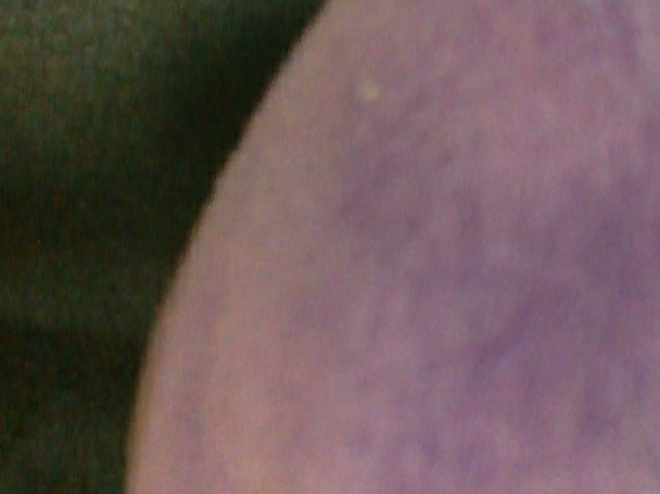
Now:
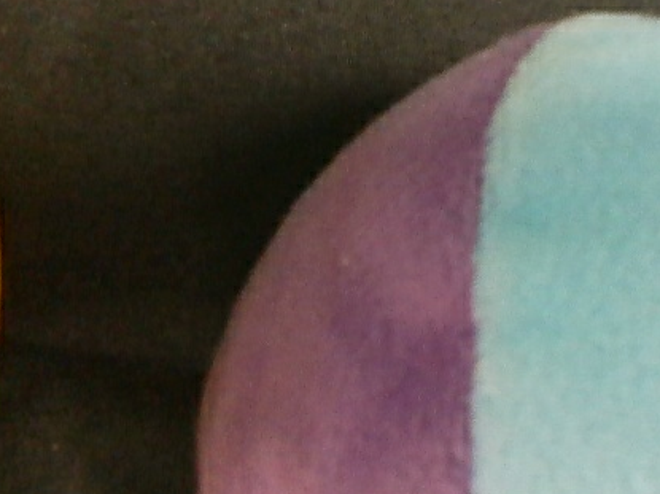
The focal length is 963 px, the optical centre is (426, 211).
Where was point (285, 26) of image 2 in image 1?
out of view
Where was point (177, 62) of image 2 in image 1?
out of view
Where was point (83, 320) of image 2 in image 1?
[10, 281]
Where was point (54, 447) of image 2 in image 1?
out of view
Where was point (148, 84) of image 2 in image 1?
out of view
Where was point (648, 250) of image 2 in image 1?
out of view
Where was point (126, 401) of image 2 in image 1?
[71, 391]
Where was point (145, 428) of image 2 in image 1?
[97, 428]
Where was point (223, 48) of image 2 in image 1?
out of view
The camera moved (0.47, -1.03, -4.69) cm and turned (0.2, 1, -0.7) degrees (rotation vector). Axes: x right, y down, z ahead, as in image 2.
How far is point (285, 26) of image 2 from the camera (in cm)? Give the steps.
Match in image 1: out of view, so can't triangulate
Estimated depth ≈ 16.9 cm
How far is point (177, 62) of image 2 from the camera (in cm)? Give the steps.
Match in image 1: out of view, so can't triangulate
Estimated depth ≈ 16.9 cm
